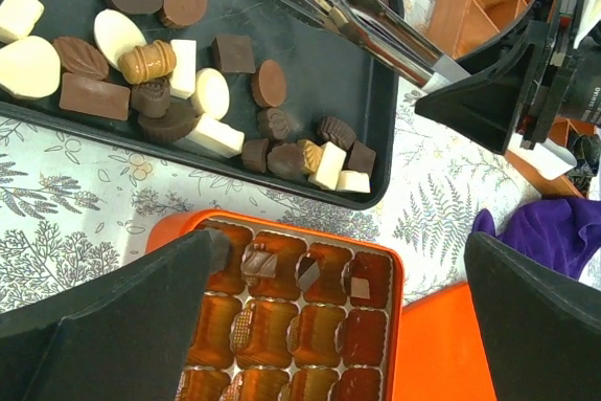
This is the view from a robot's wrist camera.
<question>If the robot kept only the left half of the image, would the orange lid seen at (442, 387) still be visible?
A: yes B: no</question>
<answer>B</answer>
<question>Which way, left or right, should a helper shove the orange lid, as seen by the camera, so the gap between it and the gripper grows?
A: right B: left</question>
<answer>A</answer>
